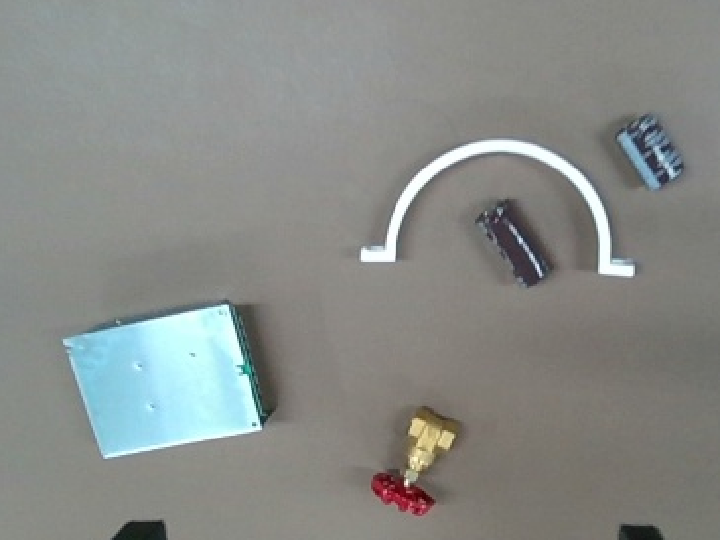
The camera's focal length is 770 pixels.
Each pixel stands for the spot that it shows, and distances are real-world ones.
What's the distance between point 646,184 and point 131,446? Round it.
43cm
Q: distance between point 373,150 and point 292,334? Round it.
16cm
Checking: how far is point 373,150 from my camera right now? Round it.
57cm
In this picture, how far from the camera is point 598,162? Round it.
55cm
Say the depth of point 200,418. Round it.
59cm
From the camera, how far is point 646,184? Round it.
54cm
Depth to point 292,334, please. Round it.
60cm
